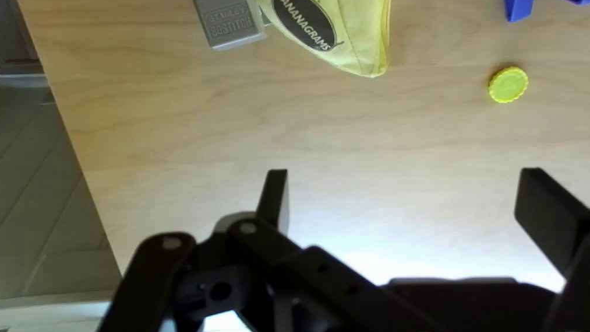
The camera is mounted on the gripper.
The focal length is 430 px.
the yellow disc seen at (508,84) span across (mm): 34
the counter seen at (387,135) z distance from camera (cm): 37.4
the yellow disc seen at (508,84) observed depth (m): 0.356
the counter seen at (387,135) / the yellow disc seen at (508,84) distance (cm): 10.8
